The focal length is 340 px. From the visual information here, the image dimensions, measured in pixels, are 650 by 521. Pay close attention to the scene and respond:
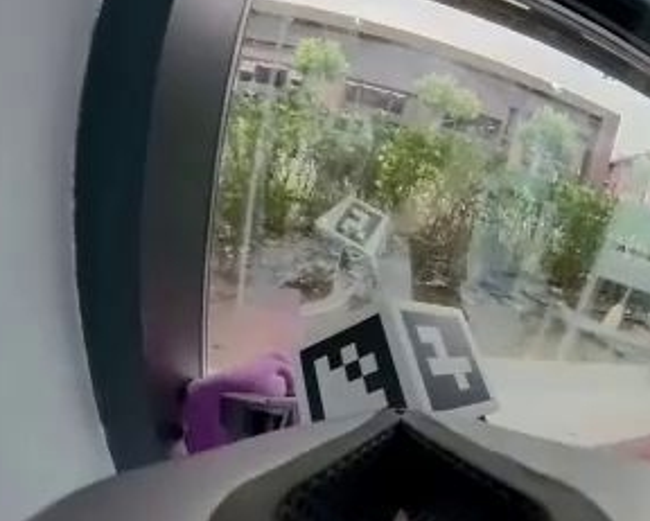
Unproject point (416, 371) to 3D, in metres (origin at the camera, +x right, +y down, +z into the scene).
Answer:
(0.036, 0.045, 0.130)

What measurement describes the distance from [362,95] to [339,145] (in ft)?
0.168

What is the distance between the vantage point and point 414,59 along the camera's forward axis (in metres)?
0.278

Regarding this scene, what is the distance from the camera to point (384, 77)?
28.7 centimetres

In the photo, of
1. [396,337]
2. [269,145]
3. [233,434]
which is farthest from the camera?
[269,145]

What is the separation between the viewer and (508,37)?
25.7 centimetres

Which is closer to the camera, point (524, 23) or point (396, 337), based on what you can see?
point (396, 337)

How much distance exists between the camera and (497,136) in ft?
1.008

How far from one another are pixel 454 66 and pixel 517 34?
0.073m

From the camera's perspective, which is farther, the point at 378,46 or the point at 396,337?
the point at 378,46

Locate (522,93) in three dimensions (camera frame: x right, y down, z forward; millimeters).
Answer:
(193, -171, 284)

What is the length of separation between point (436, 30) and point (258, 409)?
0.343 m

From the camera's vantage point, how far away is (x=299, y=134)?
314 mm

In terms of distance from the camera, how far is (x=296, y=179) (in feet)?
1.091

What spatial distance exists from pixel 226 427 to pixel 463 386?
186 mm

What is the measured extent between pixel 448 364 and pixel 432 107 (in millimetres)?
255

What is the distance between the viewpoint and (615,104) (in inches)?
10.66

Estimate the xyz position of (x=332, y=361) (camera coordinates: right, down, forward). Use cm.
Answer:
(0.3, 4.7, 15.5)

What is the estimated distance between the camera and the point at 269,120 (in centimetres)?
30.9

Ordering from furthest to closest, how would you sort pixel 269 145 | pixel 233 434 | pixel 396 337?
pixel 269 145, pixel 233 434, pixel 396 337

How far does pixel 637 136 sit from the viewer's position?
28.3 cm

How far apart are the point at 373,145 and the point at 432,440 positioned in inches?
11.16
